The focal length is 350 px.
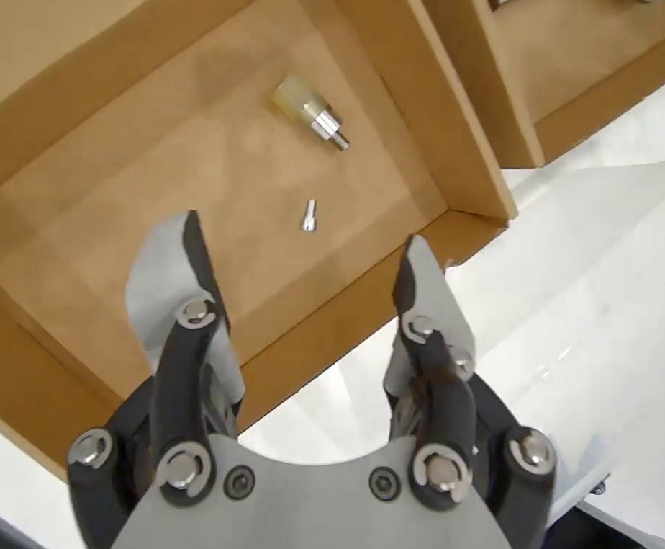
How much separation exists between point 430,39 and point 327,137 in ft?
0.27

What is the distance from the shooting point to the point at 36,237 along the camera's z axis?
20.2 centimetres

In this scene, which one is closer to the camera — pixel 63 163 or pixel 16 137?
pixel 16 137

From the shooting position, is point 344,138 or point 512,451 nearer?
point 512,451

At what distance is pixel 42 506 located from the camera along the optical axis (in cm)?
25.5

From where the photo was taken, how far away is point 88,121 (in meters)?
0.20

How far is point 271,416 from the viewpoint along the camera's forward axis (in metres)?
0.29

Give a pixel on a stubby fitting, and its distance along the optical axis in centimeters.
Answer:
[308,115], 21.8 centimeters

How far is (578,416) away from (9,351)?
0.53 m

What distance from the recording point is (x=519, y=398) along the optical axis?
370 mm

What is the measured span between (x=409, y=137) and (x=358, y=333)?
14.9 centimetres

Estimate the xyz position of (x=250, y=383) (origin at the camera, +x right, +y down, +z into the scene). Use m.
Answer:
(-0.059, 0.078, 0.251)

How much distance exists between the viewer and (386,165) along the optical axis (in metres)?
0.26

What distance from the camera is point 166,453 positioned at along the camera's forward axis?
0.213ft

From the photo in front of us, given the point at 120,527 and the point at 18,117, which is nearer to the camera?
the point at 120,527

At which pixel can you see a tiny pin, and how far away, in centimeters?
[308,213], 25.0 centimeters

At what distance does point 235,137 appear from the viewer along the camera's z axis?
0.22 meters

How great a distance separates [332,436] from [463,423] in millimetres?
272

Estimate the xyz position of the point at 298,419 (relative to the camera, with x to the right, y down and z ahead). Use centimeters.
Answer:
(-2.9, 12.4, 30.4)
